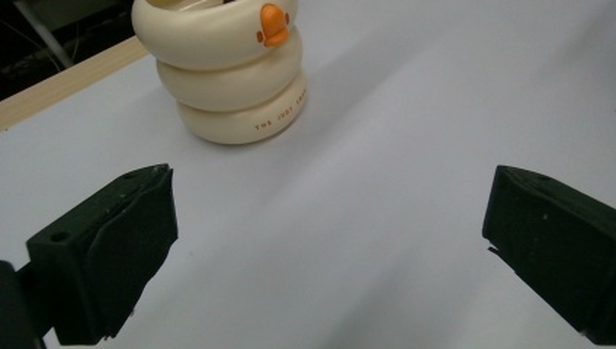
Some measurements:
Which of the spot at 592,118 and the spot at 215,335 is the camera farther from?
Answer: The spot at 592,118
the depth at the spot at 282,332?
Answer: 15.8 cm
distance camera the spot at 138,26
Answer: 17.9 cm
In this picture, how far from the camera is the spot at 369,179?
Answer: 21.0 cm
